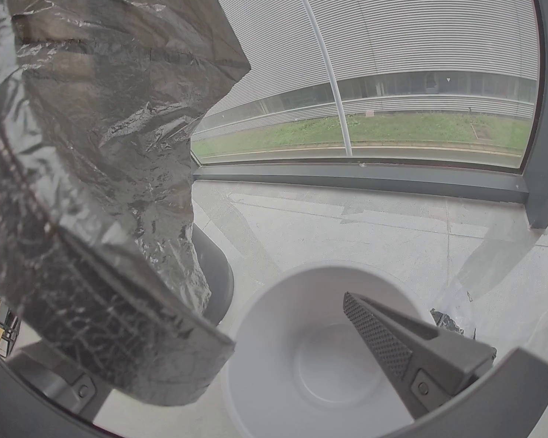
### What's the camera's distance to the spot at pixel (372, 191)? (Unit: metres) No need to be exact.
0.56 metres

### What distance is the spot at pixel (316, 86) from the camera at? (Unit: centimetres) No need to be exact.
46 centimetres

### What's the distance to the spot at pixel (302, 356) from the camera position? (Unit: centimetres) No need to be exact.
36 centimetres

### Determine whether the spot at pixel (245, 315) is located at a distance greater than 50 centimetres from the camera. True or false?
False

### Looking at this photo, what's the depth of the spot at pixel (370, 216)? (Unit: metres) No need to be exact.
0.52 metres

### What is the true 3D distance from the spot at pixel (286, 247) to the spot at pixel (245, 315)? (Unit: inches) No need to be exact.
14 inches

